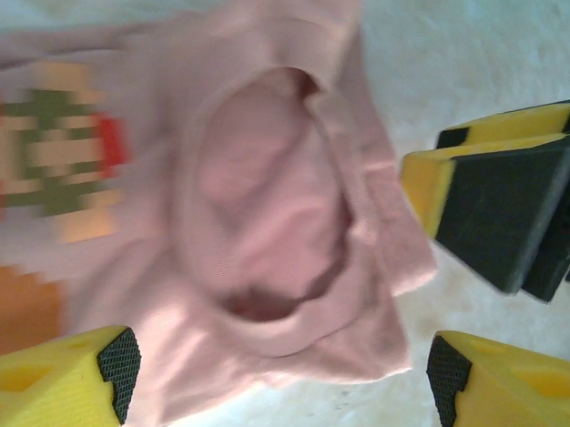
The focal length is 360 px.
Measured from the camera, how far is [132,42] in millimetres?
209

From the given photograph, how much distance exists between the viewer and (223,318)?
0.19 meters

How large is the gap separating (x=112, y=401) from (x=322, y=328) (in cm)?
14.3

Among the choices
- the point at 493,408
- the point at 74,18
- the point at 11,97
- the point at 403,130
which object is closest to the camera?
the point at 493,408

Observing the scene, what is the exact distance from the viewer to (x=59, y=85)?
0.610ft

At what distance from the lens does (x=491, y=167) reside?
4.93 inches

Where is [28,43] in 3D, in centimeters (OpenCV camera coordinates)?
(-13.9, -9.2, 19.0)

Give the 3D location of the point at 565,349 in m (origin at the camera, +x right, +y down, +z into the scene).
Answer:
(0.274, 0.132, 0.349)

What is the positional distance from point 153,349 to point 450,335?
15.5cm

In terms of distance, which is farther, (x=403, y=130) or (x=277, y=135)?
(x=403, y=130)

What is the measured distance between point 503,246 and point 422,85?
0.20m

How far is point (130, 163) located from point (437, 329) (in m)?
0.26

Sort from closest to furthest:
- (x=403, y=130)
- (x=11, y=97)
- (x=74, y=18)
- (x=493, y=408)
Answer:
(x=493, y=408) → (x=11, y=97) → (x=74, y=18) → (x=403, y=130)

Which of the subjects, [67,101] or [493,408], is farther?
[67,101]

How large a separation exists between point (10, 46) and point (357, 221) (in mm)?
215

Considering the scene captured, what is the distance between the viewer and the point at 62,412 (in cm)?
6.4

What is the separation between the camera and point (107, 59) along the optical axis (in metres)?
0.20

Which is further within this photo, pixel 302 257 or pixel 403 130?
pixel 403 130

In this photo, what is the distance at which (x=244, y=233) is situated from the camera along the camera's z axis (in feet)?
0.65

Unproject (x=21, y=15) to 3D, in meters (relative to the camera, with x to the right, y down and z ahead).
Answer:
(-0.142, -0.106, 0.189)

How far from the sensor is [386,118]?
27.4cm

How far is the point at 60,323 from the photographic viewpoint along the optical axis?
0.17 metres

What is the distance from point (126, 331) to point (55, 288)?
4.43 inches
